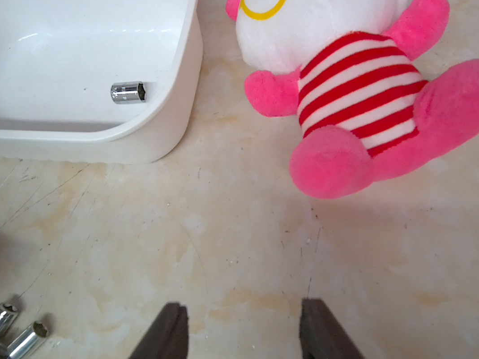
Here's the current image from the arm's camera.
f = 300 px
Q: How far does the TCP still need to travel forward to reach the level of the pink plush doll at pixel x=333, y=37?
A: Approx. 12.9 cm
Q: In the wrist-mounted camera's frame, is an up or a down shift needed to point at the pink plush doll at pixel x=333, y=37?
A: Up
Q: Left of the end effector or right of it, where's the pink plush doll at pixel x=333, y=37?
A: Right
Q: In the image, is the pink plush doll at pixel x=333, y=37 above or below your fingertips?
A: Above
